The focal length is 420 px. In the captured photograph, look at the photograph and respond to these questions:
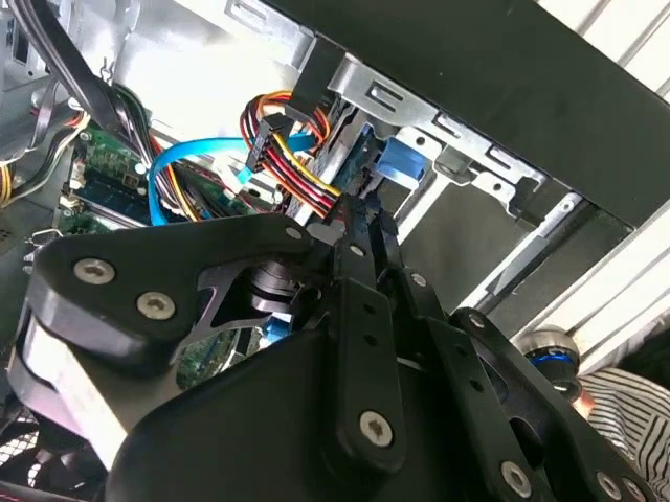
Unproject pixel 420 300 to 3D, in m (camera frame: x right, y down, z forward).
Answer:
(0.024, 0.014, 0.115)

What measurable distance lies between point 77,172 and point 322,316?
0.941ft

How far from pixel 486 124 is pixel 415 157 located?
3.1 centimetres

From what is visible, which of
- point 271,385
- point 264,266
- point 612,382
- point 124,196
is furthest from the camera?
point 612,382

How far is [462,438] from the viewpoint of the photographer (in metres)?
0.073

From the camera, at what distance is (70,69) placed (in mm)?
169

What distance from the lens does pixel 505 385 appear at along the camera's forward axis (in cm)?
10.3

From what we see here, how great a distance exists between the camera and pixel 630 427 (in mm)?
702

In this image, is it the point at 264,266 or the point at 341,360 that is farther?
the point at 264,266

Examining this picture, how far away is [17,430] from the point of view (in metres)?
0.324

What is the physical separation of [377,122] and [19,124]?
201 mm

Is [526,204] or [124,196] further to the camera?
[124,196]

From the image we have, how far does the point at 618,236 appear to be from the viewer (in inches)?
5.91

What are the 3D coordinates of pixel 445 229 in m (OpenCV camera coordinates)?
(0.072, -0.013, 0.268)

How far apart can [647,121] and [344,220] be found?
0.099 metres

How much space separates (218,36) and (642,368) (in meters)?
0.817

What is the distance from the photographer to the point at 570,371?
0.396 meters

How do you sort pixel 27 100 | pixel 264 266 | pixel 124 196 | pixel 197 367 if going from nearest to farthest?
pixel 264 266, pixel 27 100, pixel 124 196, pixel 197 367

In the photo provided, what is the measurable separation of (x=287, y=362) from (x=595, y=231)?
5.11 inches

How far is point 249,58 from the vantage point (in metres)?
0.281

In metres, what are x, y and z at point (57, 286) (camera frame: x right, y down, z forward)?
(-0.043, 0.006, 0.065)

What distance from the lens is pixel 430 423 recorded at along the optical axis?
7.9 cm

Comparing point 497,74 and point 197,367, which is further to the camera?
point 197,367
